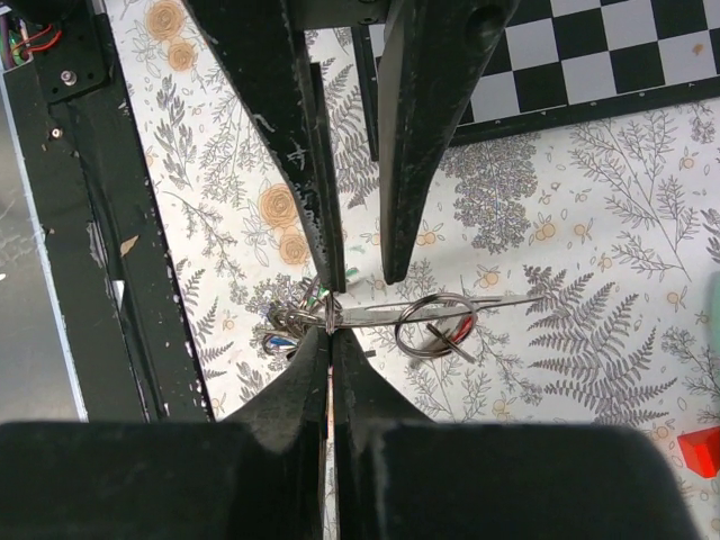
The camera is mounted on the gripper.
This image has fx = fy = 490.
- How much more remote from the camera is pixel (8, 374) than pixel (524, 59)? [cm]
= 6
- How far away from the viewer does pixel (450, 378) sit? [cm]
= 41
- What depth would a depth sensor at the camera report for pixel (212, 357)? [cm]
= 44
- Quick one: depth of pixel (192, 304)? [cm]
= 44
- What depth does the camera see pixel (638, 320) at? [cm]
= 40
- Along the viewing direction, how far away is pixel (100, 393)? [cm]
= 45
